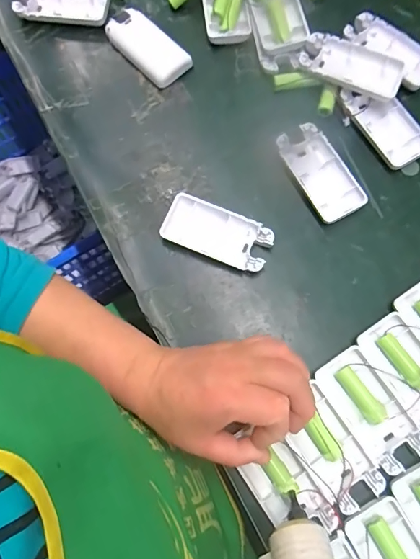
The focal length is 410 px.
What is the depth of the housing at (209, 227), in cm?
35.8
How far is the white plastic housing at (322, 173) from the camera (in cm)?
37.0
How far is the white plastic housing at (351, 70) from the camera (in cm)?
38.1
